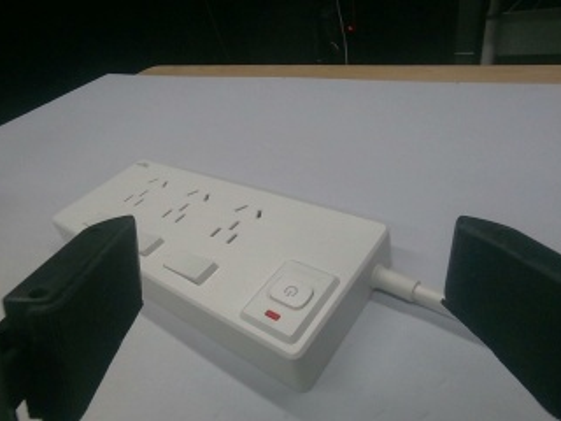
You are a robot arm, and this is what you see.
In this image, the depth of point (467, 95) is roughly 35.6 cm.
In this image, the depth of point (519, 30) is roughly 143.1 cm.
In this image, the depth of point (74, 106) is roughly 57.8 cm.
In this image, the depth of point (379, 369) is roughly 16.7 cm.
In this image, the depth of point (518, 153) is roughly 27.4 cm.
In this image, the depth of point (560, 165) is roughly 25.6 cm.
